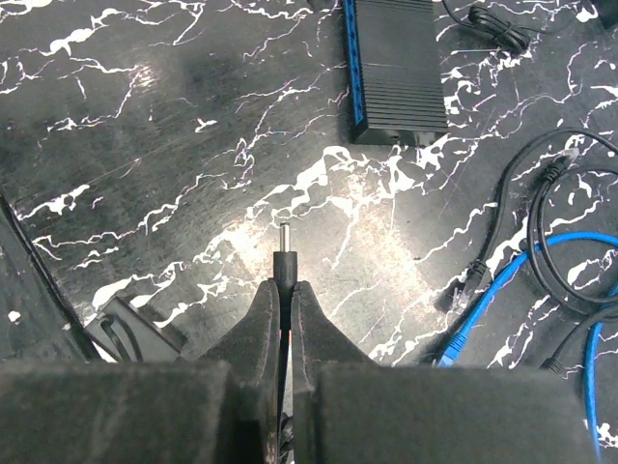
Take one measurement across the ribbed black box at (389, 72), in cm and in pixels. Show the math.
Actual size ≈ 6.8 cm
Edges: (349, 74), (439, 70)
Size in the image = √((439 - 349)² + (74 - 70)²) = 90 px
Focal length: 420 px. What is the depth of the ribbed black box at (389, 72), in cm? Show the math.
Distance = focal length · actual size / size in the image = 420 · 6.8 / 90 = 31.7 cm
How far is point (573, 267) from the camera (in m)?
0.349
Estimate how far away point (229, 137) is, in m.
0.295
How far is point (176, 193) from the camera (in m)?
0.280
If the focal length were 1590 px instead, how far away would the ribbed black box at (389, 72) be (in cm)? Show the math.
Distance = focal length · actual size / size in the image = 1590 · 6.8 / 90 = 120.1 cm
